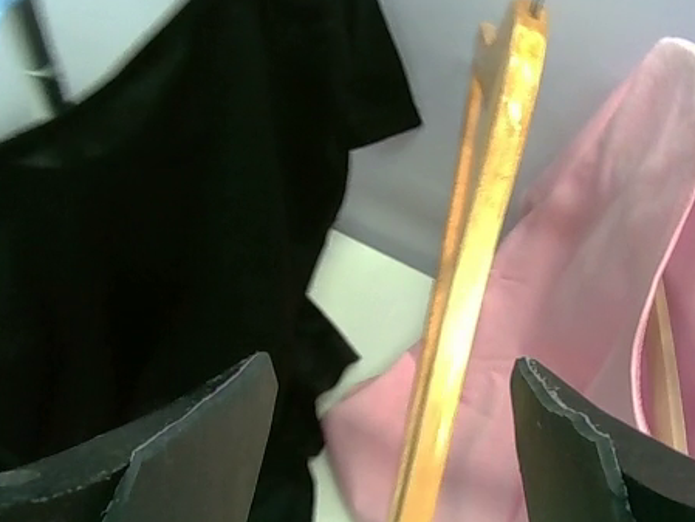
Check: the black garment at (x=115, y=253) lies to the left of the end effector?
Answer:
yep
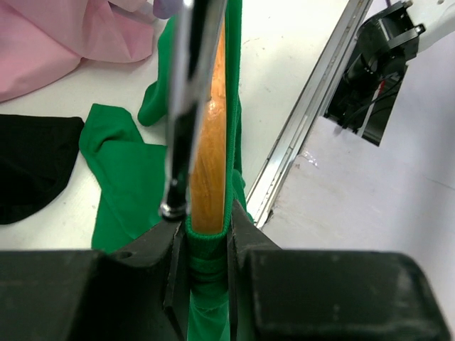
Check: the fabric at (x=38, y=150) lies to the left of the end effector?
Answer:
yep
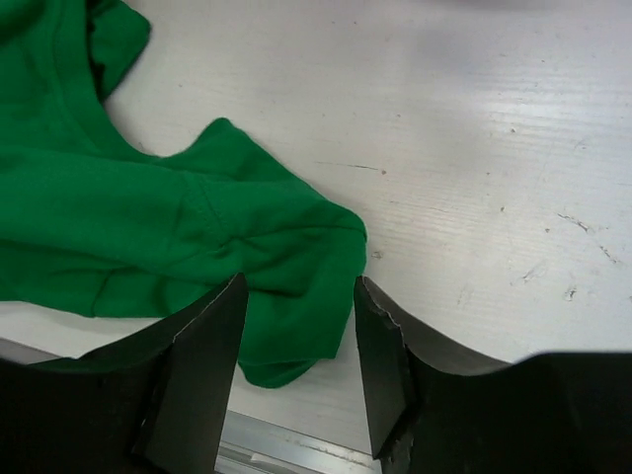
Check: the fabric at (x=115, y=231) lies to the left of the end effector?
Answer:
yep
